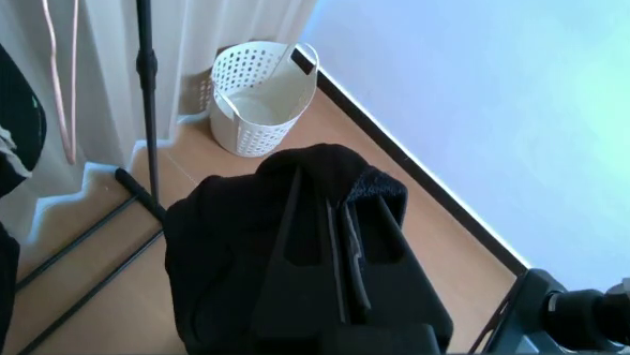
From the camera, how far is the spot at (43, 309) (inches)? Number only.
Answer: 41.5
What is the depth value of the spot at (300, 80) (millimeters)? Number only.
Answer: 1464
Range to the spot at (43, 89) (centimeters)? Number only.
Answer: 80.9
